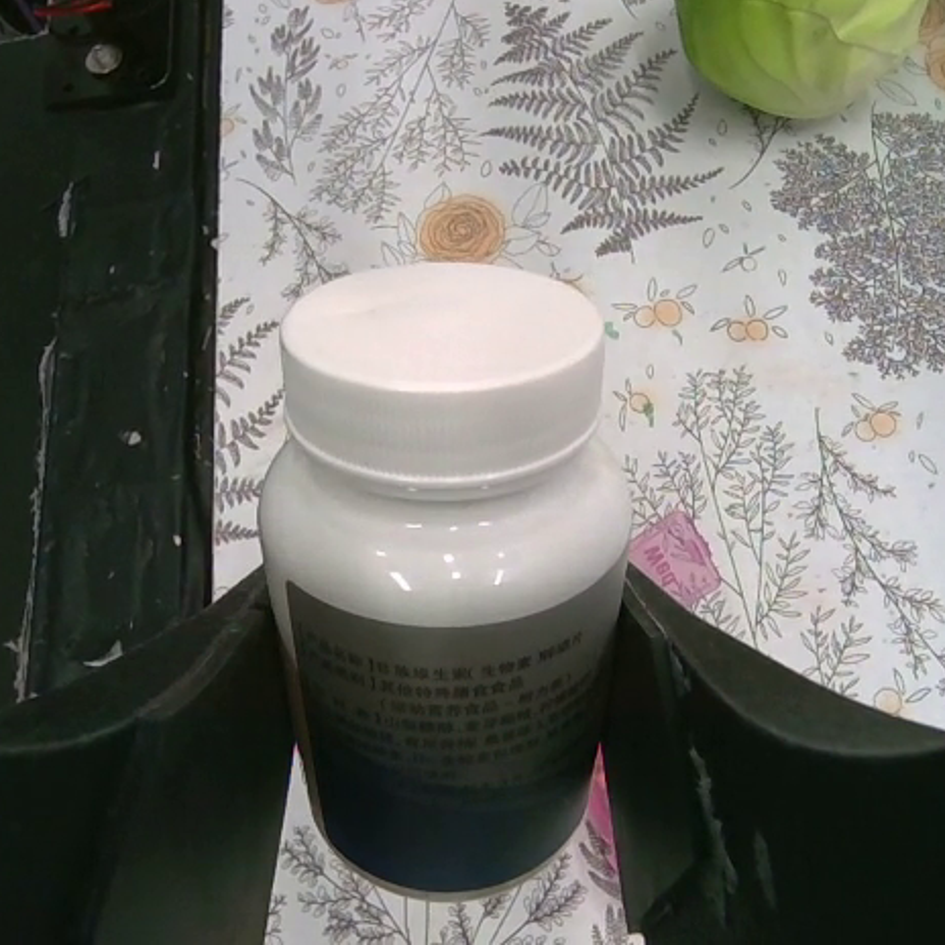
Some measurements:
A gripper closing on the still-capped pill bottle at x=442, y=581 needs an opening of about 4.5 cm.
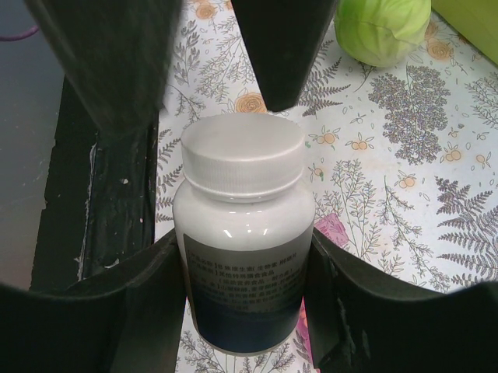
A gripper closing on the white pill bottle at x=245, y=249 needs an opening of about 4.5 cm.
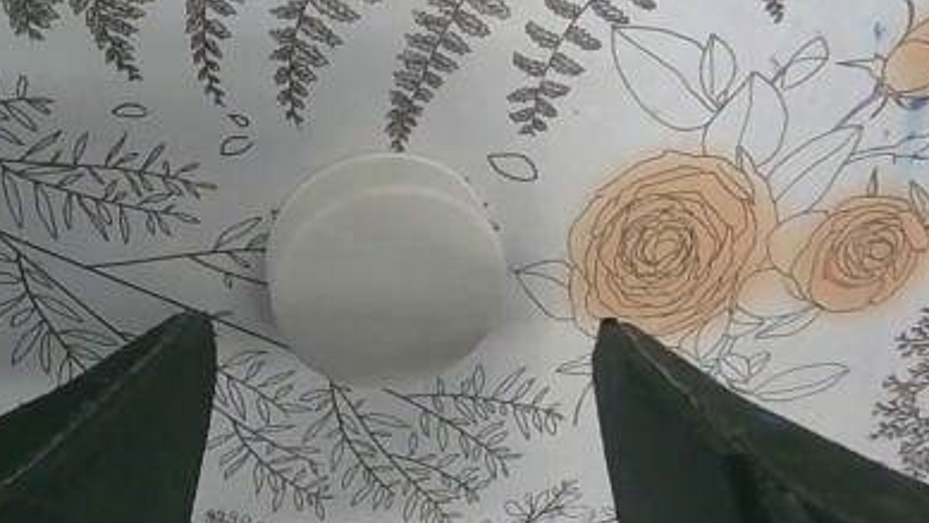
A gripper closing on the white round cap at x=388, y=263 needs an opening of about 3.7 cm.
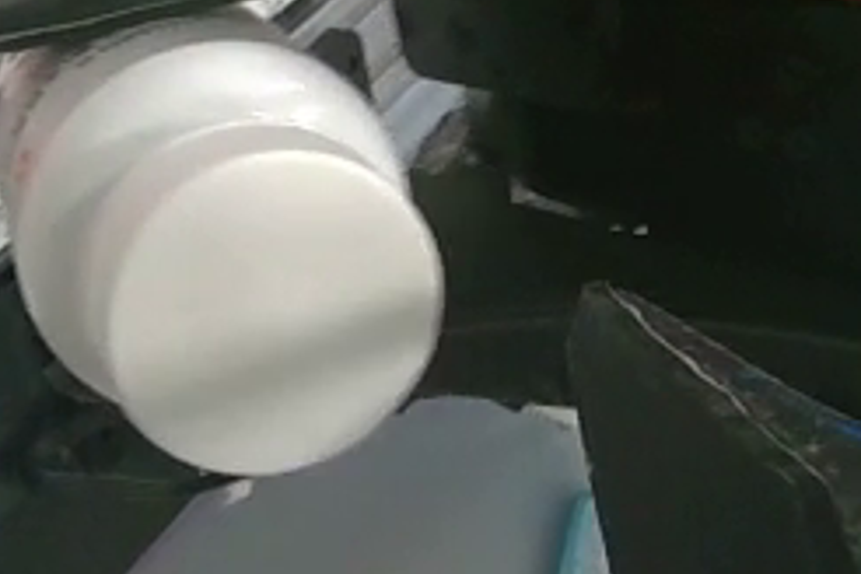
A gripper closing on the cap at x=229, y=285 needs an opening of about 4.0 cm.
